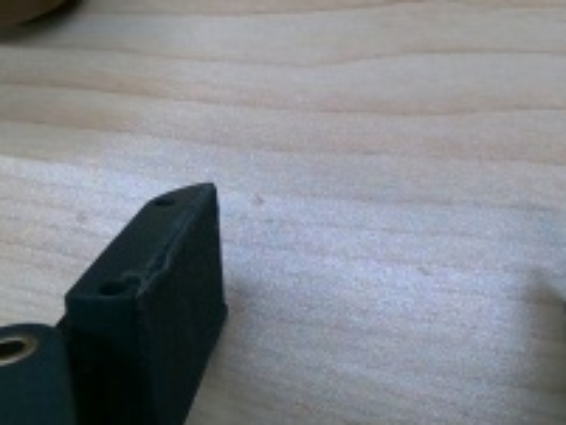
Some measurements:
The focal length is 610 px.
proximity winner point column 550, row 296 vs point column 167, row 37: Point column 550, row 296
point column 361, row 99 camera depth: 12.8 centimetres
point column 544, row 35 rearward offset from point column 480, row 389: 3.5 centimetres
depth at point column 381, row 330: 10.4 centimetres
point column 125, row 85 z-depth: 13.5 centimetres
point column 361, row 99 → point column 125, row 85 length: 5.1 centimetres
